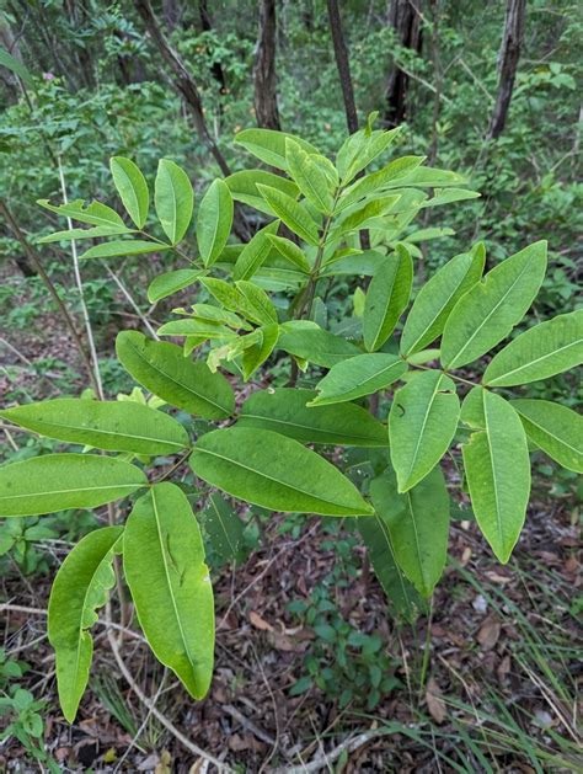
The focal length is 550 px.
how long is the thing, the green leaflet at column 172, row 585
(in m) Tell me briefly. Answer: Around 0.075 m, longest side.
